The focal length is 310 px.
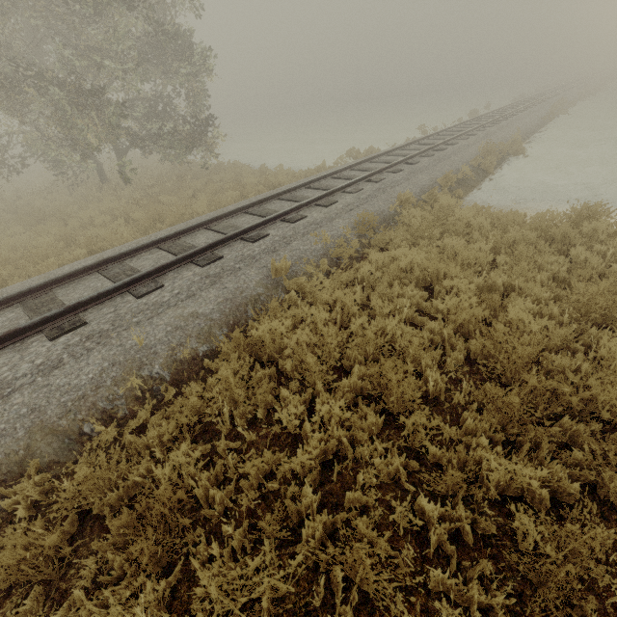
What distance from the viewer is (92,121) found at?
34.7 feet

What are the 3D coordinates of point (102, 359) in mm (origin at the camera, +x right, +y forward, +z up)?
(-3057, 4582, -752)

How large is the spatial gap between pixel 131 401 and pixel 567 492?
5.00 m

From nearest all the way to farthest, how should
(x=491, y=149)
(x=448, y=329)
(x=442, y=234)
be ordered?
1. (x=448, y=329)
2. (x=442, y=234)
3. (x=491, y=149)

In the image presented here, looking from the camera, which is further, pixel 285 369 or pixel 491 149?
pixel 491 149

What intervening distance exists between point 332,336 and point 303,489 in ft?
6.77

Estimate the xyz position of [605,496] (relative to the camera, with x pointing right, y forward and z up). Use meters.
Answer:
(2.86, 2.96, -1.81)

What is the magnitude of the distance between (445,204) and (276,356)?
6.95m

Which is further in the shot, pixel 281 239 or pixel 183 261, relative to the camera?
pixel 281 239

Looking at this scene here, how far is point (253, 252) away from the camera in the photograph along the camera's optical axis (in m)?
6.94

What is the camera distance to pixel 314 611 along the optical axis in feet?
8.33

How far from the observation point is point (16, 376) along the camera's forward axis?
14.2 ft

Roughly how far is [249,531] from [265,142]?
1303 inches

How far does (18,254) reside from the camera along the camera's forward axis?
29.0ft

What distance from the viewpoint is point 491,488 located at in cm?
296

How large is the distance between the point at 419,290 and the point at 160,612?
5751 millimetres

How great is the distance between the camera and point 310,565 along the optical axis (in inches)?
108

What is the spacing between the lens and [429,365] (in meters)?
4.27

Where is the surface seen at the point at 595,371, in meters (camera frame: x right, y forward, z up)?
(3.41, 3.67, -0.75)

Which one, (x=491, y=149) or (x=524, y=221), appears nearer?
(x=524, y=221)

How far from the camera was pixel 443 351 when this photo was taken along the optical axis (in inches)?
188

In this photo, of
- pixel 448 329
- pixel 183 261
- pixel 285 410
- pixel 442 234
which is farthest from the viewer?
pixel 442 234
